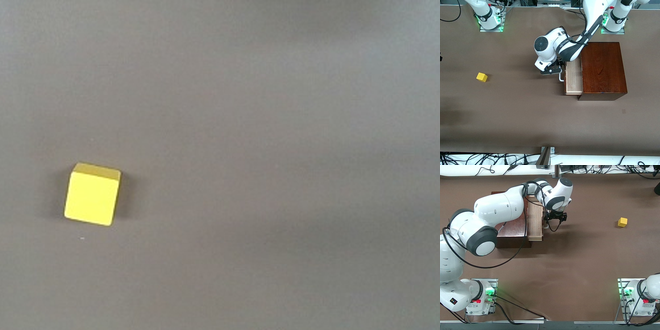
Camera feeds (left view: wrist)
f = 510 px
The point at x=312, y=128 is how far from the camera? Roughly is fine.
~23 inches
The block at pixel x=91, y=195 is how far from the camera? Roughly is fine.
~20 inches
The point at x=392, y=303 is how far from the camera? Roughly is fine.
~25 inches
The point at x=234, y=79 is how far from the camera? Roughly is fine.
~22 inches
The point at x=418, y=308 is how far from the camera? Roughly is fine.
~25 inches
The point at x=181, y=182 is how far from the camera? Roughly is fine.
~23 inches
